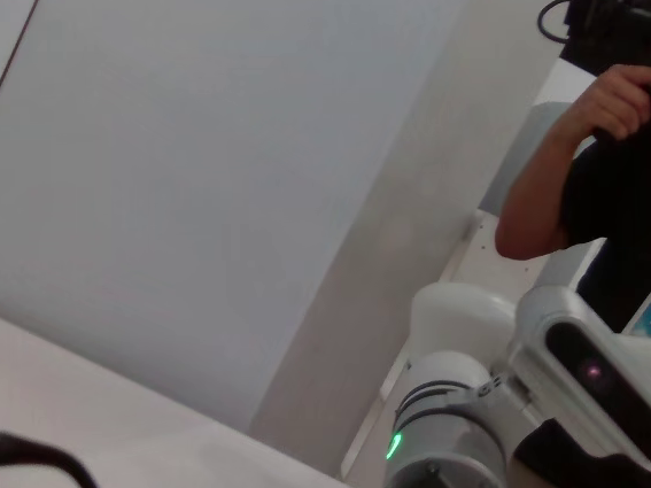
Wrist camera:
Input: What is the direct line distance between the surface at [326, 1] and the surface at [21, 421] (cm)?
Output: Approx. 44.7 cm
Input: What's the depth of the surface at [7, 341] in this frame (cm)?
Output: Approx. 65.7 cm
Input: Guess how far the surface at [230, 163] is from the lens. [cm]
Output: Approx. 67.0 cm
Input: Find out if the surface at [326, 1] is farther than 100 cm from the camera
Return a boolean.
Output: False
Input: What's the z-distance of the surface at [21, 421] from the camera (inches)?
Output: Approx. 21.5 in
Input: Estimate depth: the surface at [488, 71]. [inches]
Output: Approx. 48.4 in
